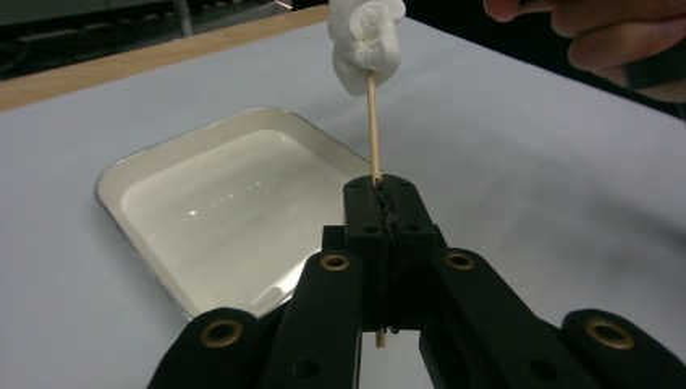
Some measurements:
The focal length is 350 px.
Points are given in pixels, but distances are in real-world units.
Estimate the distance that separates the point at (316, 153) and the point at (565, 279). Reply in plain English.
The 3D distance between the point at (316, 153) and the point at (565, 279) comes to 19.3 cm.
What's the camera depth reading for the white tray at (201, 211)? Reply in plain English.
Measured from the camera, the white tray at (201, 211) is 22.9 cm away.
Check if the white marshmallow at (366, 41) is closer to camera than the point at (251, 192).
yes
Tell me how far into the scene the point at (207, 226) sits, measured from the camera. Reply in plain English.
Seen from the camera, the point at (207, 226) lies at a depth of 22.1 cm.
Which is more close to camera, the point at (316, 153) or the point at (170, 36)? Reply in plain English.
Of the two, the point at (316, 153) and the point at (170, 36), the one nearest the camera is the point at (316, 153).
